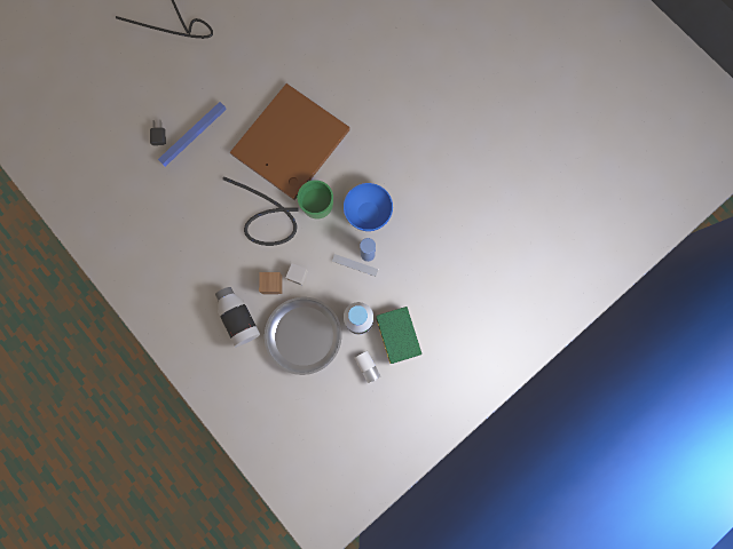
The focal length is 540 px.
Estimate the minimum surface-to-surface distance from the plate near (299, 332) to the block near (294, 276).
~1 in
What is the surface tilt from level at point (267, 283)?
~0°
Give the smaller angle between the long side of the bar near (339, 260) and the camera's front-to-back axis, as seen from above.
~69°
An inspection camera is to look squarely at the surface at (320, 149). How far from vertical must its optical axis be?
~0°
